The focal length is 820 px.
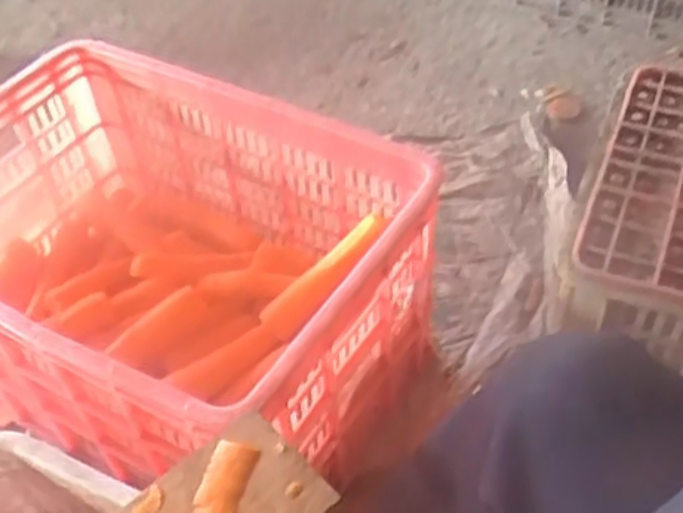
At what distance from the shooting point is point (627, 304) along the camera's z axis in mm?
700

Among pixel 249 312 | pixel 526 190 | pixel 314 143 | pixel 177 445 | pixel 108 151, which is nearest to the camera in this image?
pixel 177 445

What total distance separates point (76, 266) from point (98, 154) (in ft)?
0.475

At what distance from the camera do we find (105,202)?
105.2 centimetres

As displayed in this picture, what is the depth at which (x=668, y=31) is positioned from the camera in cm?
137.5

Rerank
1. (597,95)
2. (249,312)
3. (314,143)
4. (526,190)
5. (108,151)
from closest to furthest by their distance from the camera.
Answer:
(314,143) < (249,312) < (108,151) < (526,190) < (597,95)

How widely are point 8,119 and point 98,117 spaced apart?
5.81 inches

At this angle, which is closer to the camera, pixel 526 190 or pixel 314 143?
pixel 314 143

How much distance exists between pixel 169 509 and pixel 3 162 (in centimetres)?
51.9

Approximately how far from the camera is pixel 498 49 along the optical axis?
1.395m

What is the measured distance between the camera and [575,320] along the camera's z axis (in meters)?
0.740

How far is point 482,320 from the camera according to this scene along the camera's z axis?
1.026 m

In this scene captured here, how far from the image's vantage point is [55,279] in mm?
1053

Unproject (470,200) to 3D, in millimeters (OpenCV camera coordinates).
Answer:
(182, -78, 1160)

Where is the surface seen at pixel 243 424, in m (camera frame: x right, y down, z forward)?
(-0.073, 0.126, 0.620)

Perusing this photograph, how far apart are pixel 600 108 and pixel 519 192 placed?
0.259m

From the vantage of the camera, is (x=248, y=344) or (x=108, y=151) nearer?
(x=248, y=344)

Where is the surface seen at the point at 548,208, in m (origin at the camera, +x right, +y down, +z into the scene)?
(0.279, -0.065, 1.104)

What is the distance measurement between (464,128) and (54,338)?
30.59 inches

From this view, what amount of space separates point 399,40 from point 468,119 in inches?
10.73

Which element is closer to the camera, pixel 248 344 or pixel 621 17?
pixel 248 344

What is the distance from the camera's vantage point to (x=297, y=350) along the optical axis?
2.140 feet

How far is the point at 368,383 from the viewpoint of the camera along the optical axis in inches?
32.96
